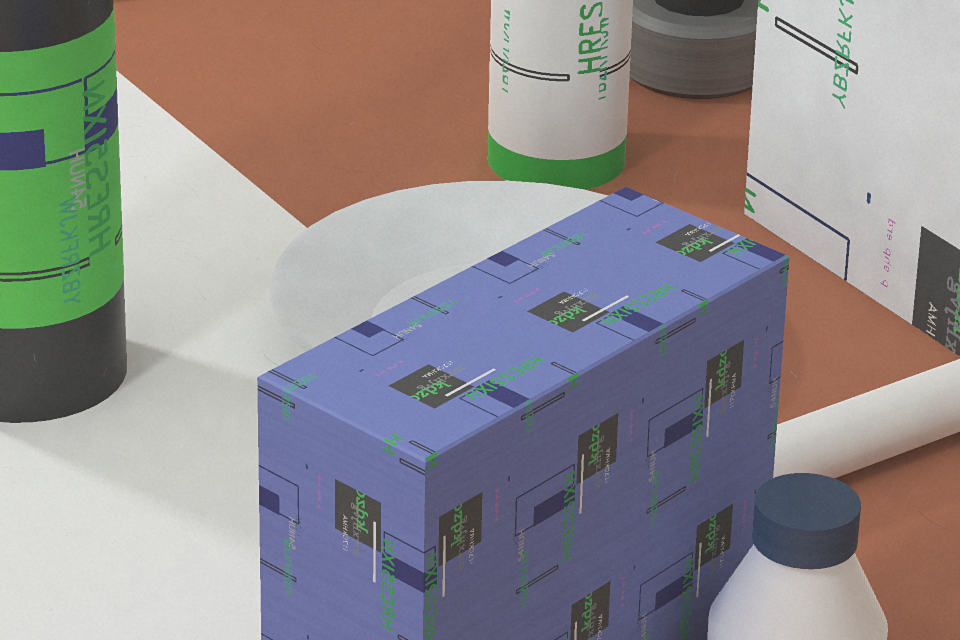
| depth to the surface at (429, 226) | 1354 mm |
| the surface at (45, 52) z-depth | 1173 mm |
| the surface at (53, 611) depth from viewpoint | 1140 mm |
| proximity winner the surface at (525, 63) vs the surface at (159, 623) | the surface at (159, 623) |
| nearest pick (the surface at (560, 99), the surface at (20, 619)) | the surface at (20, 619) |
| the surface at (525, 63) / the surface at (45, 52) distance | 271 mm |
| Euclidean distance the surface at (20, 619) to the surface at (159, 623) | 47 mm |
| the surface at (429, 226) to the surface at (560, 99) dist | 83 mm |
